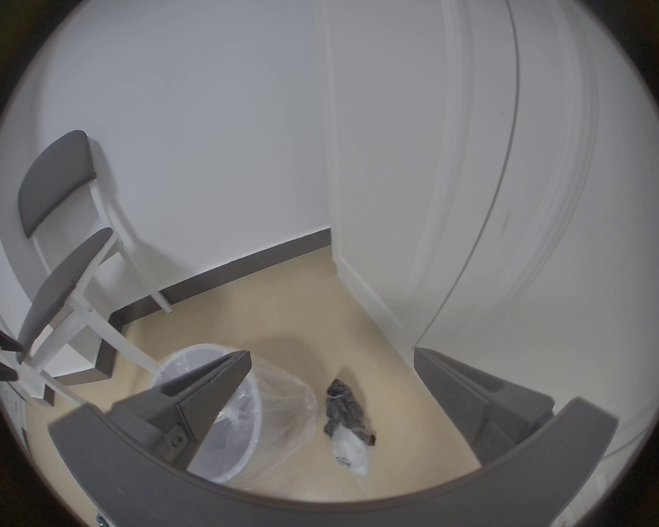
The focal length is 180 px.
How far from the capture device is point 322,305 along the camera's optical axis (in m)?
0.610

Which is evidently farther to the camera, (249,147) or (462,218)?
(249,147)

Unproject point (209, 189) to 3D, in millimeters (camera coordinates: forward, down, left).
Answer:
(493, -248, 399)

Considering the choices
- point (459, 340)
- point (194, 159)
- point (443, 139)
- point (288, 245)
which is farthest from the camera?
point (288, 245)

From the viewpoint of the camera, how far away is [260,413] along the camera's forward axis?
0.180 m

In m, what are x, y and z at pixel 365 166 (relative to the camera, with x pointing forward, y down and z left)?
(0.302, -0.181, -0.067)

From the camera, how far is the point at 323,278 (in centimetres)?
70.5

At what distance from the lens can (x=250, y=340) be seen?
0.515 meters

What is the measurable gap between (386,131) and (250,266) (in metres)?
0.699

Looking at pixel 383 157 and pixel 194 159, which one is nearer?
pixel 383 157

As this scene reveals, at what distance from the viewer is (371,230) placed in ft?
1.194

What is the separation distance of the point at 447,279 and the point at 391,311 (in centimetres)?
19.8

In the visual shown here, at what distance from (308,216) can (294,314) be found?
40.5cm

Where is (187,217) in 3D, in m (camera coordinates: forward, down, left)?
(0.504, -0.162, 0.490)

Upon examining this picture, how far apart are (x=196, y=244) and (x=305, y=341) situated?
1.748 ft

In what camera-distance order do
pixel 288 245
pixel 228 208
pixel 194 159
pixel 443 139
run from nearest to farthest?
pixel 443 139 → pixel 194 159 → pixel 228 208 → pixel 288 245

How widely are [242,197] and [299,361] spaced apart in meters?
0.566

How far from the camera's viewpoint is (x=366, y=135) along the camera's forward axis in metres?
0.261

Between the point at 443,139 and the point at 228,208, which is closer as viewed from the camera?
the point at 443,139

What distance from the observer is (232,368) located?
6.9 cm

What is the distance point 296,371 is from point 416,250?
42.7cm

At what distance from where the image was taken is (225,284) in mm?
712

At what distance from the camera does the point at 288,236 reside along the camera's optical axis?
0.748 metres
